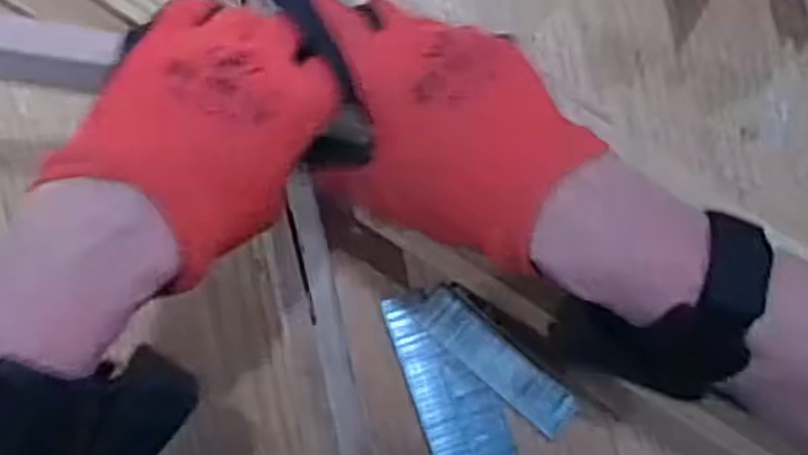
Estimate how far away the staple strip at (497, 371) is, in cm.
56.2
